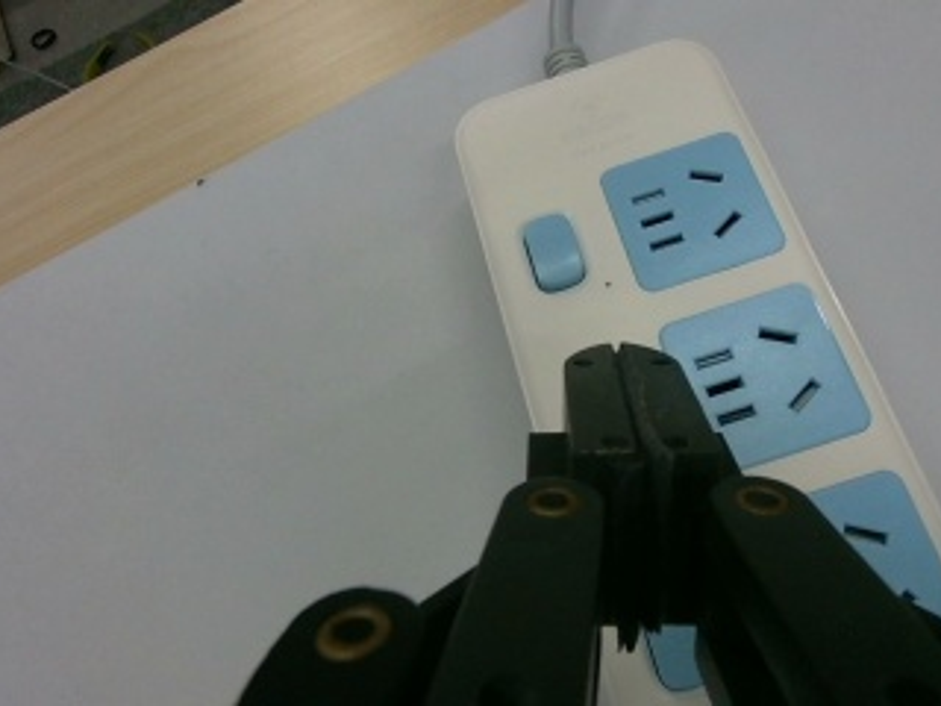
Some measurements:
(1) the depth at the blue switch?
Solution: I'd say 14.4 cm.
(2) Range to the power strip?
Solution: It's roughly 14.4 cm from the lens.
(3) Find the true width of the blue switch.
Solution: Somewhere near 1.1 cm.
